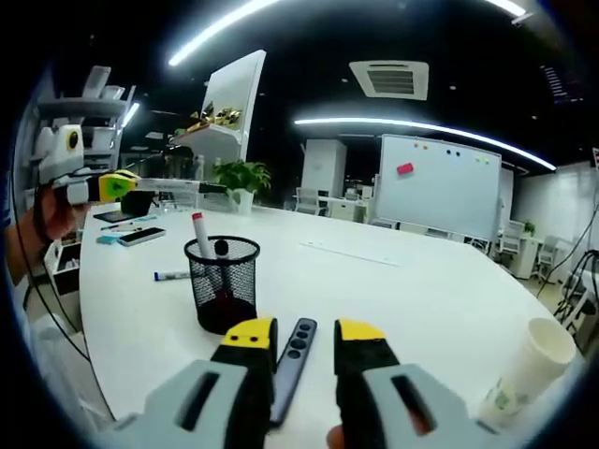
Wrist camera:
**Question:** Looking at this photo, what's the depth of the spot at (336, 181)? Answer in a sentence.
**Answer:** The camera is 589.6 centimetres from the spot at (336, 181).

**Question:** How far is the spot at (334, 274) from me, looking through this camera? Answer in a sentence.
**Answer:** It's about 39.8 centimetres away.

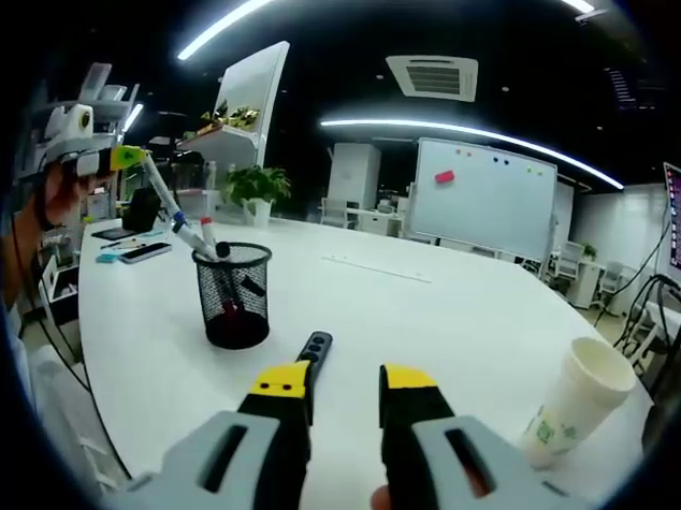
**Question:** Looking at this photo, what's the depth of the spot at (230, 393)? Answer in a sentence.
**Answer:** The camera is 14.9 centimetres from the spot at (230, 393).

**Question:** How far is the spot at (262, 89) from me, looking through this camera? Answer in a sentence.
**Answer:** It's about 117.6 centimetres away.

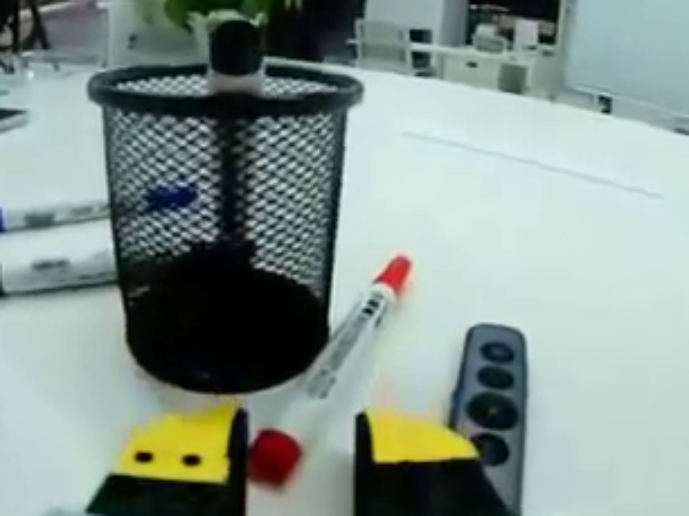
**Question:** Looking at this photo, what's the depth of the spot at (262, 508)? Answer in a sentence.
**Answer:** The camera is 11.5 centimetres from the spot at (262, 508).

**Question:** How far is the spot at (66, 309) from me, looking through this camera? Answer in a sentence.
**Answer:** It's about 17.7 centimetres away.

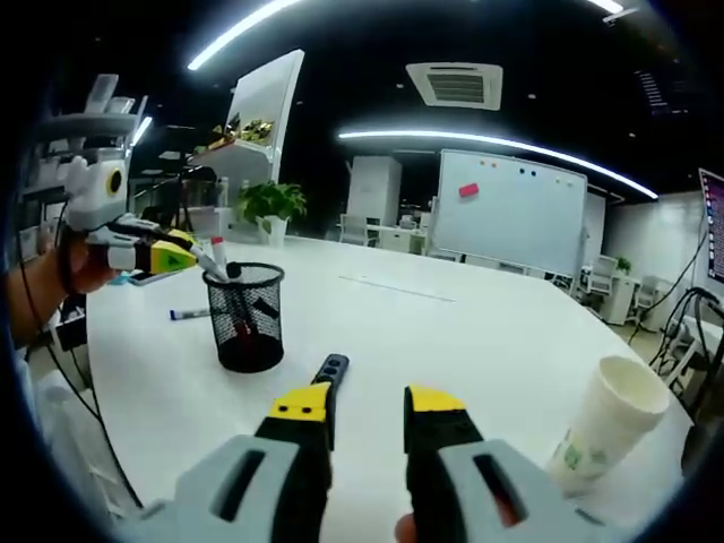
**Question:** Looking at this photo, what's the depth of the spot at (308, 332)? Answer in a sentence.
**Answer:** The camera is 31.3 centimetres from the spot at (308, 332).

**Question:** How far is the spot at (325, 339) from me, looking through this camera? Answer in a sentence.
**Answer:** It's about 29.8 centimetres away.

